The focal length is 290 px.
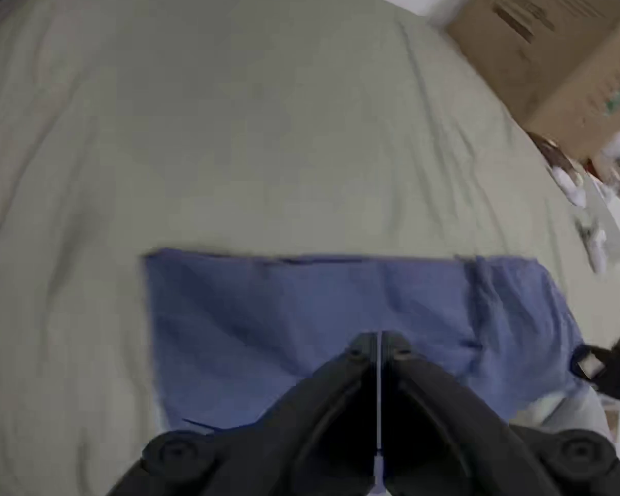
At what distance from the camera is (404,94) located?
0.431 meters

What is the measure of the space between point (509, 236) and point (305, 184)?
303 millimetres

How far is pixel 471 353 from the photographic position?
0.231 meters

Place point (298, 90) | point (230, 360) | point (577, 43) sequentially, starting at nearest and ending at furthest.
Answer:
point (230, 360) → point (298, 90) → point (577, 43)

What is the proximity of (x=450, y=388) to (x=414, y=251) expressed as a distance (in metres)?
0.228

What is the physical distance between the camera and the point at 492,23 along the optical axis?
638mm

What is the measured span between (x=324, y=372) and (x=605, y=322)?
63.8 cm

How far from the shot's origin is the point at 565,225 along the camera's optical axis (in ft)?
1.480

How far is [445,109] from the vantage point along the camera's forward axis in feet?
1.523

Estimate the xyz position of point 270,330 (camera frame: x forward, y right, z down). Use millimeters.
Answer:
(207, -30, 59)

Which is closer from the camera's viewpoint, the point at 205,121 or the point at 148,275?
the point at 148,275

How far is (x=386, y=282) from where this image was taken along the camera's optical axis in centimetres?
24.9

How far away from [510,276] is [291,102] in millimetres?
338

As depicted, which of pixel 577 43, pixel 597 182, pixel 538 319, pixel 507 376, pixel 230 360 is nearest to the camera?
pixel 230 360

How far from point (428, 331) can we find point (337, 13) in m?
0.694

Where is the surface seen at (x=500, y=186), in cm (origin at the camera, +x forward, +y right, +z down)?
(40.4, 31.3, -9.9)

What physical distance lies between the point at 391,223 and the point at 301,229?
97mm

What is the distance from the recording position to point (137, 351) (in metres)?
0.174

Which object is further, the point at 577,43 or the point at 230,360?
the point at 577,43

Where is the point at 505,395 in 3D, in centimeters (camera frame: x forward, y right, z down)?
(22.1, 18.1, 15.5)

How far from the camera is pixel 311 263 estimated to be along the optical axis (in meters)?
0.240

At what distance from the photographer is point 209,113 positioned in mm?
279

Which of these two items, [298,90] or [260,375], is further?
[298,90]
